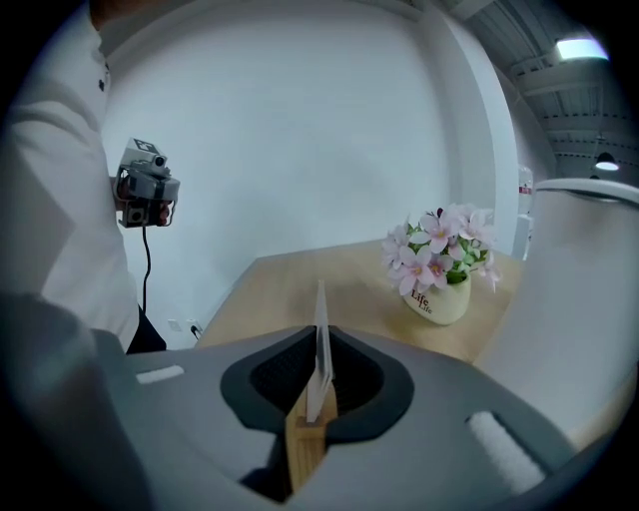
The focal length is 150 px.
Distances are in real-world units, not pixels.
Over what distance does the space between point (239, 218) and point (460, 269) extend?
2.505ft

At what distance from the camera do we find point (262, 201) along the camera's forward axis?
0.63 meters

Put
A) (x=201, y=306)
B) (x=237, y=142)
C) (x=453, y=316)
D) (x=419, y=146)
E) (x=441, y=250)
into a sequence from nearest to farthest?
1. (x=441, y=250)
2. (x=453, y=316)
3. (x=237, y=142)
4. (x=419, y=146)
5. (x=201, y=306)

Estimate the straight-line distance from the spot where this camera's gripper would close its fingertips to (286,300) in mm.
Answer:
276

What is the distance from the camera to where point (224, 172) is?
1.865ft

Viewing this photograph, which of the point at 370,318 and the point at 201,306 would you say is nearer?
the point at 370,318

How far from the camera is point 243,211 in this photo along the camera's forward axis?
63.3cm

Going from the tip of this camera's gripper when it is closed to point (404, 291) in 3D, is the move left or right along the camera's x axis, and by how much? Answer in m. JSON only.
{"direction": "right", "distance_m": 0.121}

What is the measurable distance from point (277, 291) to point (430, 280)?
0.36m

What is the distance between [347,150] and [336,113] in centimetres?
19.0

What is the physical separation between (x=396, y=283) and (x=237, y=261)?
2.374ft

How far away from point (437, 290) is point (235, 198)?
2.537ft

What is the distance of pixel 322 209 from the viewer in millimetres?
668

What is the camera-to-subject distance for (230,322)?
298mm

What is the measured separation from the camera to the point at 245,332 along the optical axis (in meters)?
0.27

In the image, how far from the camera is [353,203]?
0.67m

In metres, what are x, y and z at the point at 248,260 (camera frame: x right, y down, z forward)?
(-0.360, 0.039, 0.706)

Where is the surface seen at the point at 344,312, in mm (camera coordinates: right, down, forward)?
(50, 124, 299)

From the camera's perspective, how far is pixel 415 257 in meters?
0.19

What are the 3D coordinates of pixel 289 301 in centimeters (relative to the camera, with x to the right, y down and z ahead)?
(-7.8, 12.1, 35.9)

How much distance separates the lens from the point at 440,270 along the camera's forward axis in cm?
17.9

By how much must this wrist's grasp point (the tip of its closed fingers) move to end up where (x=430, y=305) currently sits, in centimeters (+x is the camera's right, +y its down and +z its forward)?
(20.1, 4.0, 11.8)

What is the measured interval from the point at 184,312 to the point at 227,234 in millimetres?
688

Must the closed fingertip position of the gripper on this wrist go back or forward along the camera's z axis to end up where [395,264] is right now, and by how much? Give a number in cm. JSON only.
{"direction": "forward", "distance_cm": 10.5}

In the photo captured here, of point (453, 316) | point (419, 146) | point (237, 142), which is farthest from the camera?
point (419, 146)

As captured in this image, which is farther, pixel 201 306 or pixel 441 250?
pixel 201 306
